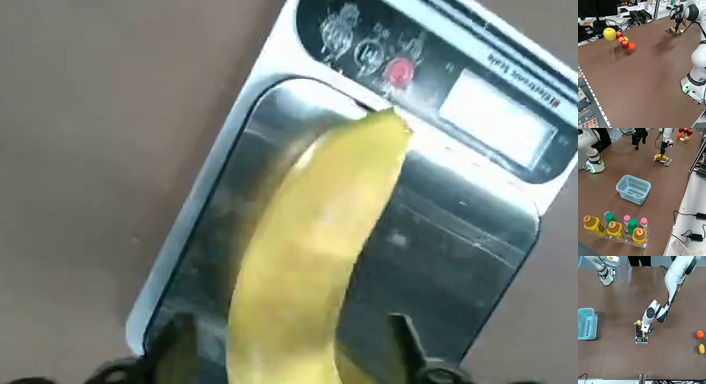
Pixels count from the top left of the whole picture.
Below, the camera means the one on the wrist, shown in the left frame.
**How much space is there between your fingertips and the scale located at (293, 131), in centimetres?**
7.6

